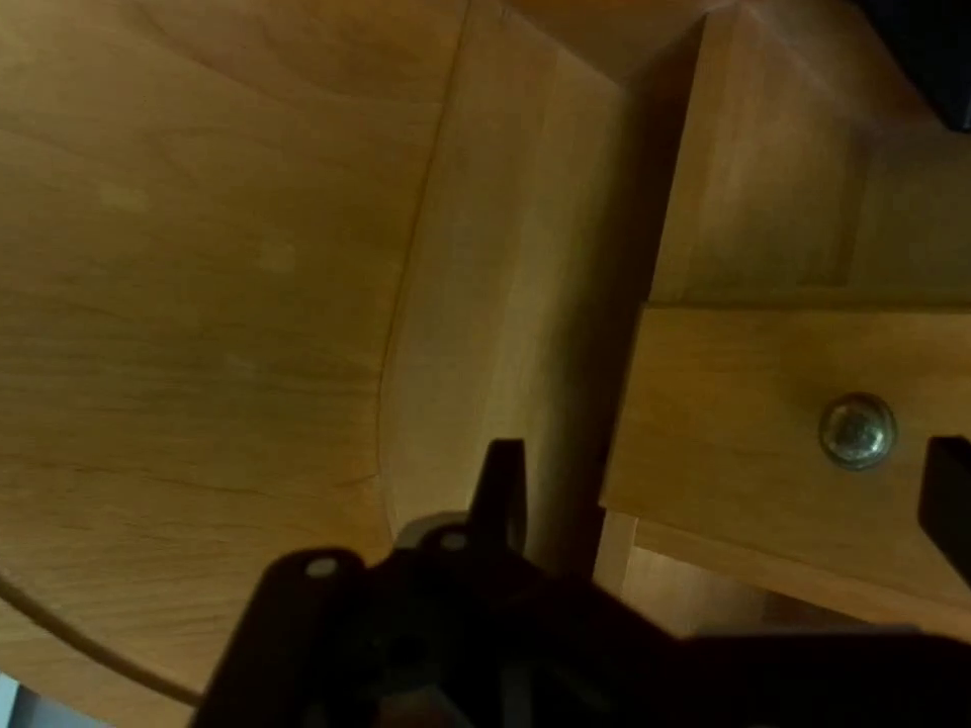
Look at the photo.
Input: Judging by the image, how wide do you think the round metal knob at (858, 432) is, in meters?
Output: 0.02
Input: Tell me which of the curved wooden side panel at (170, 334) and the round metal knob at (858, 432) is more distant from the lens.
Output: curved wooden side panel
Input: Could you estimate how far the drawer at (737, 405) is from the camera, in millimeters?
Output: 246
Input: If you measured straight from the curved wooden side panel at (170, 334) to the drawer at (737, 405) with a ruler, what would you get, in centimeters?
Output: 21
